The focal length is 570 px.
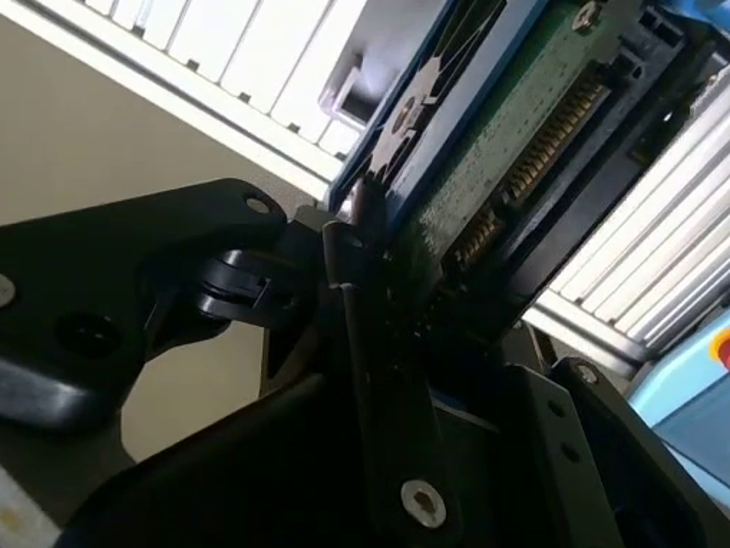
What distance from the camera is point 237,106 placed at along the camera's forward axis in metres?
0.404

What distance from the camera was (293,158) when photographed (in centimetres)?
42.3

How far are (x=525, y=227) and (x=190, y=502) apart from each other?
0.235 ft

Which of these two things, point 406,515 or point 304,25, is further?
point 304,25

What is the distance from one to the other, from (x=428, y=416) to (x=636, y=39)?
2.74 inches

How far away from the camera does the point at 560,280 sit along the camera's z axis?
1.532 ft

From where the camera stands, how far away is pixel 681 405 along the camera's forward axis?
480 millimetres

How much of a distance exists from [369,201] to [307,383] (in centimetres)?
7.1

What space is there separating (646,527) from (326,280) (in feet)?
0.229

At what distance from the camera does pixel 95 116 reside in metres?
1.241

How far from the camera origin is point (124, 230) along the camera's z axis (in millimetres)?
89

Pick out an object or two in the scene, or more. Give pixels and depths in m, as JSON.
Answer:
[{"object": "disk", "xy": [529, 129], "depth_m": 0.103}]

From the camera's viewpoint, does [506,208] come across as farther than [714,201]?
No

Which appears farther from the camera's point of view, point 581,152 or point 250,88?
point 250,88

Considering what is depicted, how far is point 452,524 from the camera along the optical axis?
0.067m

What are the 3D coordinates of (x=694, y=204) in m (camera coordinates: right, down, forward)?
(0.256, -0.054, 0.428)

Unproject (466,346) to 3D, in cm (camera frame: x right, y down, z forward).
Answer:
(2.1, 1.5, 11.5)

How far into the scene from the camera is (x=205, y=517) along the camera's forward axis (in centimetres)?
6.2
